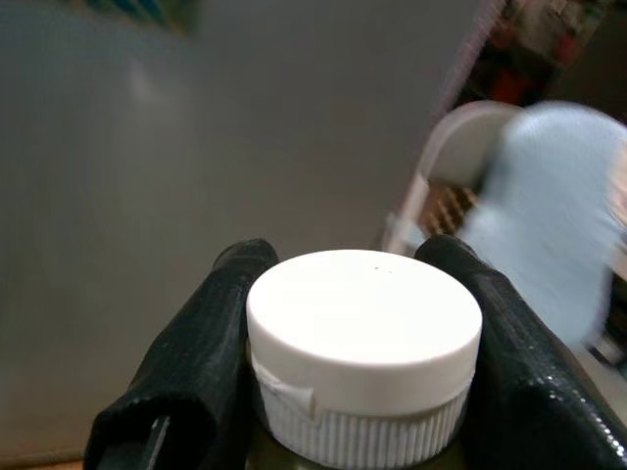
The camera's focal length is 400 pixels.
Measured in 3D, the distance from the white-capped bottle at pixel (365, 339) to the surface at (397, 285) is 0.015 m.
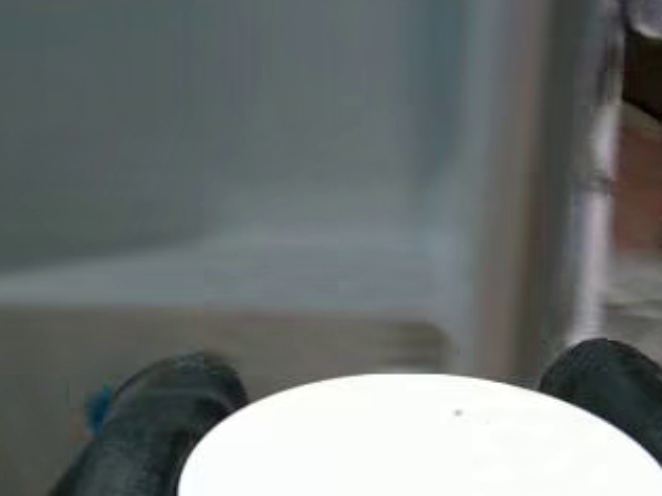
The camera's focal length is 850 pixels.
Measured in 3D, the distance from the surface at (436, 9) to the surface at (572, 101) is 0.086 m.
